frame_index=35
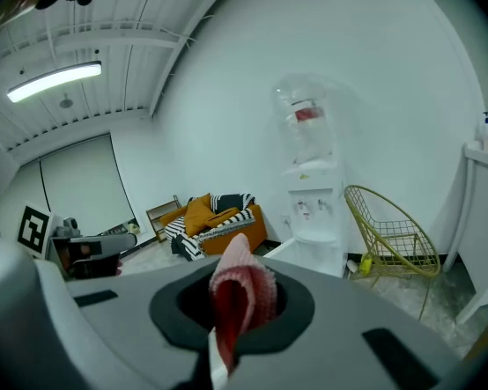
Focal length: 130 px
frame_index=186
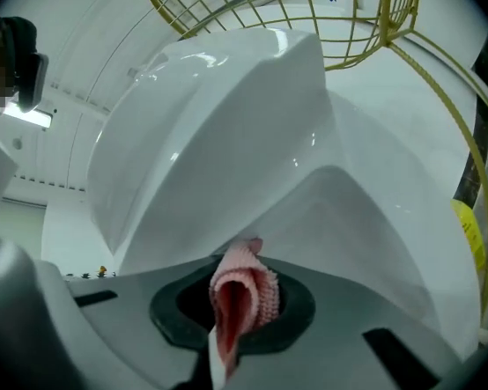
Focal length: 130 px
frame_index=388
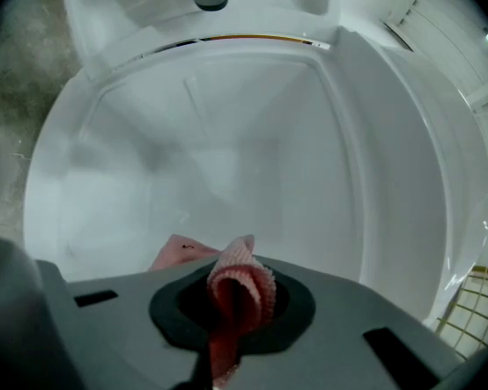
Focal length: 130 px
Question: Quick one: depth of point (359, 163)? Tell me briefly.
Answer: About 7.8 cm from the camera.

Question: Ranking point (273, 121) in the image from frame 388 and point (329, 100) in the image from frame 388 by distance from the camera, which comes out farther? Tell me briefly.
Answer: Point (273, 121) in the image from frame 388 lies farther out.

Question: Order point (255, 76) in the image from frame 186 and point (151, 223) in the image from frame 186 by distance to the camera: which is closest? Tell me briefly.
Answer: That's point (255, 76) in the image from frame 186.

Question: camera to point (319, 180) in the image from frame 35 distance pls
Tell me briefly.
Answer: Approximately 57.9 cm.

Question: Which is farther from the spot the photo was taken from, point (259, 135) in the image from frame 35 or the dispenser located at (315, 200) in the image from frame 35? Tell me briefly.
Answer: Point (259, 135) in the image from frame 35 sits farther back.

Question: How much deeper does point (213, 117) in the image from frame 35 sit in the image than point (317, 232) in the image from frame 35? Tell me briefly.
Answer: I'd say 60.1 cm.

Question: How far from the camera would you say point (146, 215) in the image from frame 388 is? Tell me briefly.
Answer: I'd say 23.4 cm.

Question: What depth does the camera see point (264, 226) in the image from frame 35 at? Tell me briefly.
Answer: Estimated at 132.3 cm.

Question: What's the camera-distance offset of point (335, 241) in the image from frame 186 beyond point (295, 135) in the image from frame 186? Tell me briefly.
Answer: 9.1 cm, approximately.

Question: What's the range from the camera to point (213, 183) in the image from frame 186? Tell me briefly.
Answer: I'd say 7.1 cm.

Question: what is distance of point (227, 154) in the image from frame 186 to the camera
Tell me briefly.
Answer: Point (227, 154) in the image from frame 186 sits about 6.2 cm away.

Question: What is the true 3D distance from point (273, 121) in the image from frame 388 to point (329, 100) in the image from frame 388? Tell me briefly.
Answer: I get 12.3 cm.

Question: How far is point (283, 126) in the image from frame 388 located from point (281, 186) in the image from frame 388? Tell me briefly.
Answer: roughly 10.7 cm

